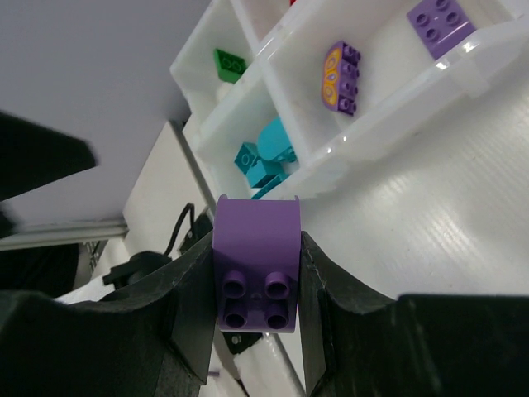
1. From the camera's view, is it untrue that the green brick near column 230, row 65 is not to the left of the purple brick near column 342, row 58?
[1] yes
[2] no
[1] yes
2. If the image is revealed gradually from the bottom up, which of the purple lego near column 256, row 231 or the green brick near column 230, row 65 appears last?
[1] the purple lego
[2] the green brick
[2] the green brick
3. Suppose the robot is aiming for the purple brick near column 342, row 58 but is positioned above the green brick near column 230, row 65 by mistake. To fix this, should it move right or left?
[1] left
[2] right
[2] right
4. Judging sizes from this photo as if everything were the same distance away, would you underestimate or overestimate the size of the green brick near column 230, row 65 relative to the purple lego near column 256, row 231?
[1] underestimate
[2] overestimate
[1] underestimate
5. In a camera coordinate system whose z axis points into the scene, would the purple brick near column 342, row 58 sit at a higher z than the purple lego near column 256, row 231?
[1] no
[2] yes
[2] yes
